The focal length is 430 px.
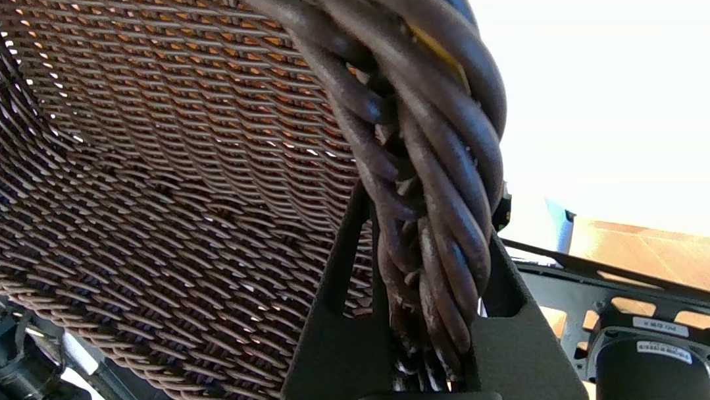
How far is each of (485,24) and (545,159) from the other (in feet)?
0.406

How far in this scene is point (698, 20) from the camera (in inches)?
10.53

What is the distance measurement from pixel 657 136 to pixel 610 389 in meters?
0.208

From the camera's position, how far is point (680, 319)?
34.6cm

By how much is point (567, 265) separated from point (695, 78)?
0.174 meters

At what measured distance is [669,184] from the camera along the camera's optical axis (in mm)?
331

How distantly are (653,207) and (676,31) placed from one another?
14.2 centimetres

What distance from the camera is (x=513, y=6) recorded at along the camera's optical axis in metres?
0.304

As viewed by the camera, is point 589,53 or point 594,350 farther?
point 594,350

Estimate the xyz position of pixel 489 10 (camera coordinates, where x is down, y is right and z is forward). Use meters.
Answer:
(-0.140, 0.100, 0.312)

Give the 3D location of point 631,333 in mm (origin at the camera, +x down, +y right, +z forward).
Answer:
(114, 236, 352)

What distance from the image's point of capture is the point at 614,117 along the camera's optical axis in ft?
1.048

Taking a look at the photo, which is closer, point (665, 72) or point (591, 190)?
point (665, 72)

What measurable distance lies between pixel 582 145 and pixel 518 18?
11.5 cm

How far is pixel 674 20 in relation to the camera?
0.893 ft

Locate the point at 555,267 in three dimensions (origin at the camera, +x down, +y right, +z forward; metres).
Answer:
(0.059, 0.177, 0.369)

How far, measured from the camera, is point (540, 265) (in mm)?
371

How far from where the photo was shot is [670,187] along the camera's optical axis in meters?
0.331

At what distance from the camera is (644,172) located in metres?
0.333

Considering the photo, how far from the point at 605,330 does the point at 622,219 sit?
0.320 feet
